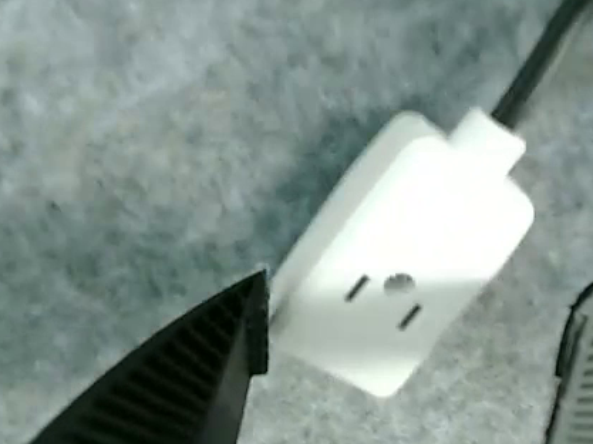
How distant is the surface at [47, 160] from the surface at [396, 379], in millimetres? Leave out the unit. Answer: 79
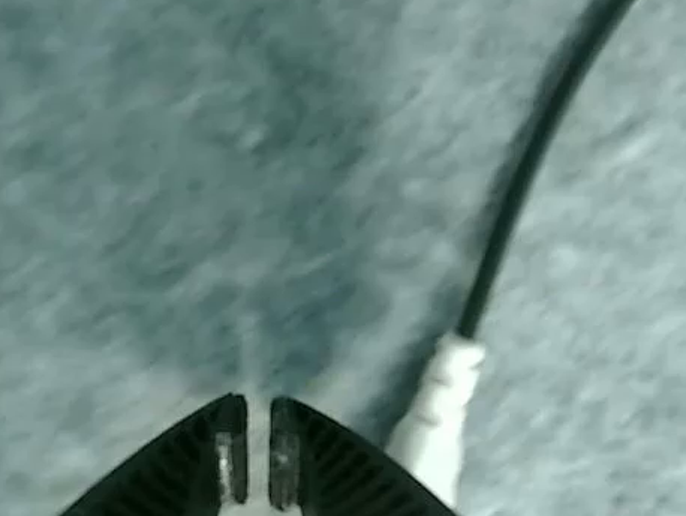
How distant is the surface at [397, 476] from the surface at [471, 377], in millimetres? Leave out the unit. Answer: 31
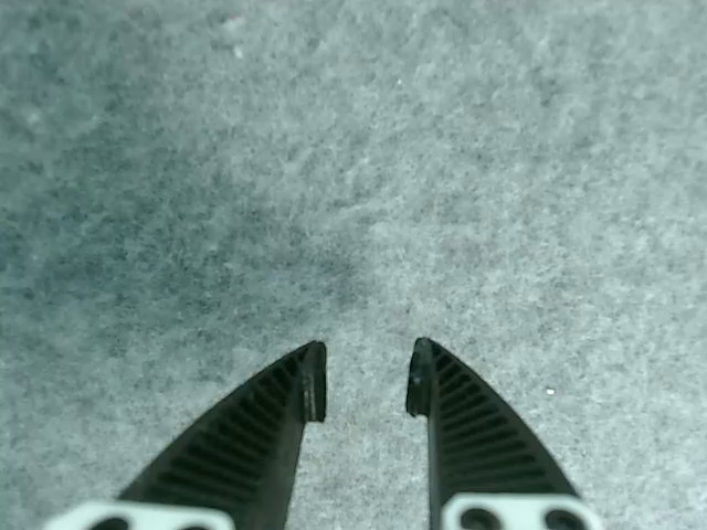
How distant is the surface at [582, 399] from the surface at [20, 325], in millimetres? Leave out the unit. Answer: 166
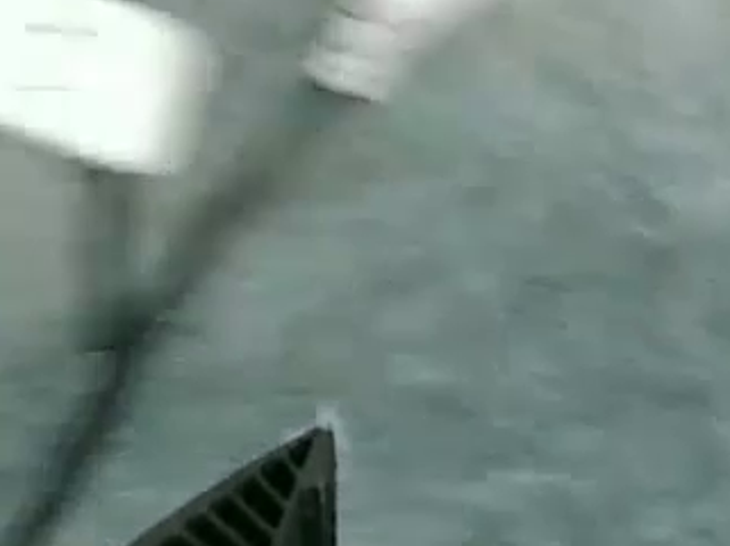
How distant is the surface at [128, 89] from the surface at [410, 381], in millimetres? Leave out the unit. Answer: 76
